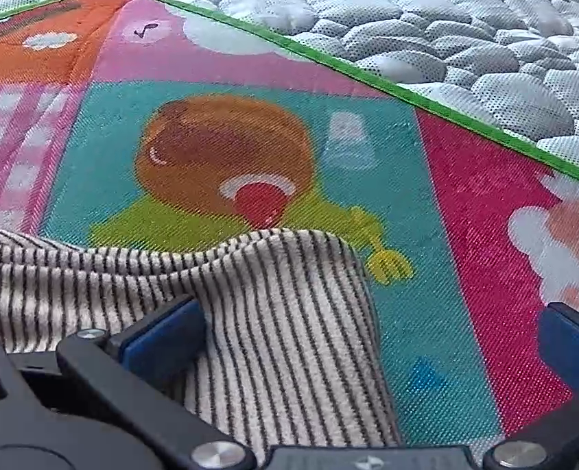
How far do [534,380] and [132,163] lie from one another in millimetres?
203

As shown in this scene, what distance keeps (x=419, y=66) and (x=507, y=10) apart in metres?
0.16

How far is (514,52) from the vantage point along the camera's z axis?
0.35 metres

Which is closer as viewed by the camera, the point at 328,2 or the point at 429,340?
the point at 429,340

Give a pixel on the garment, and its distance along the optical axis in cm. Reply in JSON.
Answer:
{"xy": [88, 289], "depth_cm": 14.0}

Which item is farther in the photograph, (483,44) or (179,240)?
(483,44)

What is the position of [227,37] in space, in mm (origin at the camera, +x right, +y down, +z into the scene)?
(-42, -124, 309)

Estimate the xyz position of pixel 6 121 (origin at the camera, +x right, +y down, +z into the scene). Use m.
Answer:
(-0.158, -0.057, 0.246)

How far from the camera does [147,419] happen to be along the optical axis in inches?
2.78

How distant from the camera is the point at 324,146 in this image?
0.26 metres

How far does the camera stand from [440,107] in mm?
290

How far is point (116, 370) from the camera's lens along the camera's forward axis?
8.3cm

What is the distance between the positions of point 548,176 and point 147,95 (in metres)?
0.23

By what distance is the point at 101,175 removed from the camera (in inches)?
9.11

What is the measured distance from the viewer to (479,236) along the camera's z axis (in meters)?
0.23

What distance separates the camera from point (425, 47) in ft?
1.11

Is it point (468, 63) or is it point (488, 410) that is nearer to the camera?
point (488, 410)

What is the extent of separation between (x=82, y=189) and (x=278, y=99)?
117 mm
